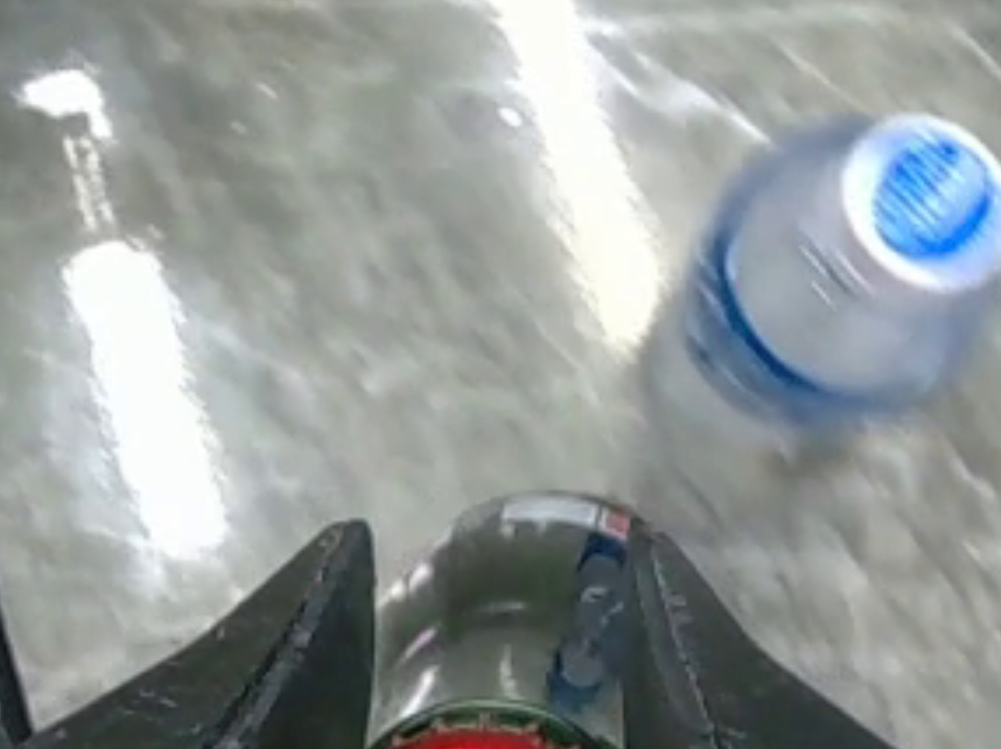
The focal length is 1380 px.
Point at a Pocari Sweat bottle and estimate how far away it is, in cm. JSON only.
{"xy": [848, 271], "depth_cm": 25.7}
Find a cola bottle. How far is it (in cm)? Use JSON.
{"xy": [512, 726], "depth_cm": 9.0}
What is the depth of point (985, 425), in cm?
45.0
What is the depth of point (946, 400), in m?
0.450
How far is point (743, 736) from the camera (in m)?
0.088
